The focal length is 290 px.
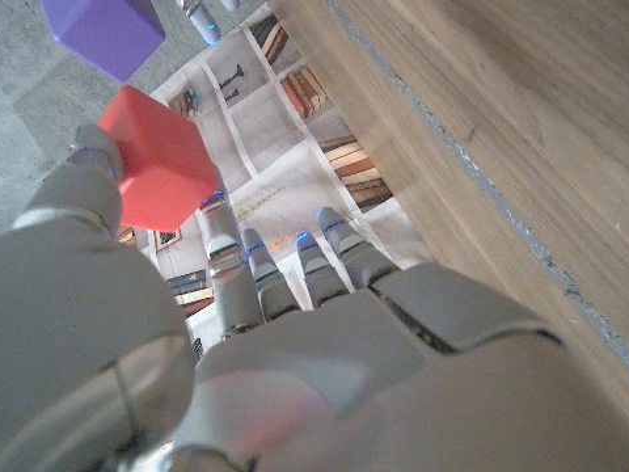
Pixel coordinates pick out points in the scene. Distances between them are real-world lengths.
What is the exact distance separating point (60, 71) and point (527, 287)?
3.385ft

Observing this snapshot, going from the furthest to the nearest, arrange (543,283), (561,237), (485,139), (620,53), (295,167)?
(295,167) > (543,283) > (485,139) > (561,237) > (620,53)

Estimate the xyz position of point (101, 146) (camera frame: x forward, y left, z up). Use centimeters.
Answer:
(9.4, 7.4, 2.9)

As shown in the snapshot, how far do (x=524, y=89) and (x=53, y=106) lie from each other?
103.8cm

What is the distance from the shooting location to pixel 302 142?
661mm

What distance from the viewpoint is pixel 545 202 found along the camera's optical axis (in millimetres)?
234

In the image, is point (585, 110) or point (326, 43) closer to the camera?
point (585, 110)

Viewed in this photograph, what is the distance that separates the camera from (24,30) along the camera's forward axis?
596 mm

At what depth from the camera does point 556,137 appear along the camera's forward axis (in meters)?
0.199

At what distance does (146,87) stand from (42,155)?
1.269 ft

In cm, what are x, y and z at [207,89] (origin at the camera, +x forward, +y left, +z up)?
(82.1, 31.1, 38.7)

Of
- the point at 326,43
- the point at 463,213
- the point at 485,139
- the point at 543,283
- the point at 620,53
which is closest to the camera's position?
the point at 620,53

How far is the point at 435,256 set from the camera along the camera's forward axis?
1.714ft

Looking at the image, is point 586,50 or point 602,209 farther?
point 602,209

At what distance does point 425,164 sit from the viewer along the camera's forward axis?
38.6cm

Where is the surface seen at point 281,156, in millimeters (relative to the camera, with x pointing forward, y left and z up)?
(667, 80, 165)

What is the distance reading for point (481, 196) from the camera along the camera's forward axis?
30.5cm

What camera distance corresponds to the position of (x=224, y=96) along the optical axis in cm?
79.3

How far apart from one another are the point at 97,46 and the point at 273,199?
1.669 ft

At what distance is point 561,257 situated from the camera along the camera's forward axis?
24.7 cm

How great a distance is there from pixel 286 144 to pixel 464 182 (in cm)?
43.6

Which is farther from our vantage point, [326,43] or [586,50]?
[326,43]

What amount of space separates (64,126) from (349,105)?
2.755 ft
